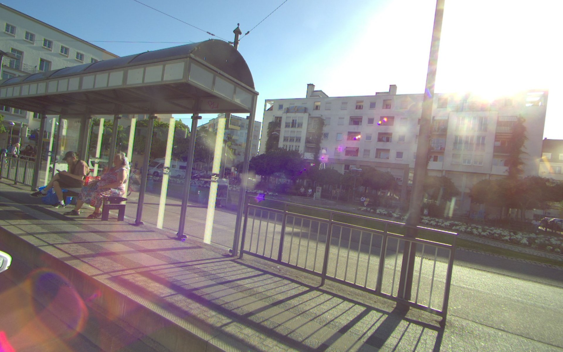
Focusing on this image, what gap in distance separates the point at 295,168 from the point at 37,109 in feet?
93.7

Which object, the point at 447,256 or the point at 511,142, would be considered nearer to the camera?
the point at 447,256

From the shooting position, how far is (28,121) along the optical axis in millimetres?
38666

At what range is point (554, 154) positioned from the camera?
224 ft

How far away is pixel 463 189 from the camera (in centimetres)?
4468

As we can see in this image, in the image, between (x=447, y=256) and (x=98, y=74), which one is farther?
(x=447, y=256)

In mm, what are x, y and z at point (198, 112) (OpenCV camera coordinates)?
(-1505, -1219, 5163)

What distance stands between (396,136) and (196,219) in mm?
47837

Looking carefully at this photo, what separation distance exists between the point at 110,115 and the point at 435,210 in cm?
2954

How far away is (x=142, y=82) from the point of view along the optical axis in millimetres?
3883

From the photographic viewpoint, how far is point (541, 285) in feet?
21.9

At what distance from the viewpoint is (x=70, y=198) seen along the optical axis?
6859mm

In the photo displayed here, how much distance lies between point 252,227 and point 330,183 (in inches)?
1599

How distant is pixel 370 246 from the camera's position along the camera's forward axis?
883 cm

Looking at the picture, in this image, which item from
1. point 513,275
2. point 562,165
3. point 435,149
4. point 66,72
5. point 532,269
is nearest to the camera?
point 66,72

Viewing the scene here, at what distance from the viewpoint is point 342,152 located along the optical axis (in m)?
54.7

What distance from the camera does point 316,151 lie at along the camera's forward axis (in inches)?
2236

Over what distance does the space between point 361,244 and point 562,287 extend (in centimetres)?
467

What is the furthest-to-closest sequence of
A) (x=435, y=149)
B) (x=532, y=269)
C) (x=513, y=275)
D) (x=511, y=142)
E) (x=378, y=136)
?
(x=378, y=136), (x=435, y=149), (x=511, y=142), (x=532, y=269), (x=513, y=275)

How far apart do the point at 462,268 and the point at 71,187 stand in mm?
9456

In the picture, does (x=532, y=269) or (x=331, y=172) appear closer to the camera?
(x=532, y=269)

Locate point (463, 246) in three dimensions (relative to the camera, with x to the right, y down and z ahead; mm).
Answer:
(6539, 2191, 10454)

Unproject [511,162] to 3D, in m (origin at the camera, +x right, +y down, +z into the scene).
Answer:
(32.57, -2.93, 41.13)
